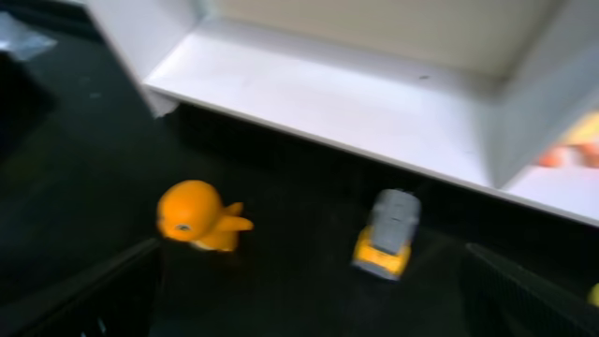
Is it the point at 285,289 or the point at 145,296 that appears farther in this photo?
the point at 285,289

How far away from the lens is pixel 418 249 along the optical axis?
0.415 m

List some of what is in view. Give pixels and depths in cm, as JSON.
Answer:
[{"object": "orange duck toy", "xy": [197, 217], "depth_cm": 32.1}, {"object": "yellow-grey toy truck", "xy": [392, 235], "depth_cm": 35.7}]

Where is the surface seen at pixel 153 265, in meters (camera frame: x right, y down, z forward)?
(-0.043, 0.030, 0.093)

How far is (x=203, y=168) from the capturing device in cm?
50.4

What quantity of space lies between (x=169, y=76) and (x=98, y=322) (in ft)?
1.568

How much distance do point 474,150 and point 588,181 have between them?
128 millimetres

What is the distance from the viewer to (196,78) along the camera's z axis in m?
0.481

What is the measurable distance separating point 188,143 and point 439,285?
0.445 meters

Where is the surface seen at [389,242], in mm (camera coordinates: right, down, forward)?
(114, 86, 356)

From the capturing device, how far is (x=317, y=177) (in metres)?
0.484

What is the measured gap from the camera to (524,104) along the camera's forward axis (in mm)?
352

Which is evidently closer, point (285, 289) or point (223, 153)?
point (285, 289)

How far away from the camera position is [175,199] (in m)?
0.321

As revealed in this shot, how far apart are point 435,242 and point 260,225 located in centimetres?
24.8

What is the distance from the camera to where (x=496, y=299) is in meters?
0.078

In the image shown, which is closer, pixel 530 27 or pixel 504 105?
pixel 530 27

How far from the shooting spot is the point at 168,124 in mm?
560
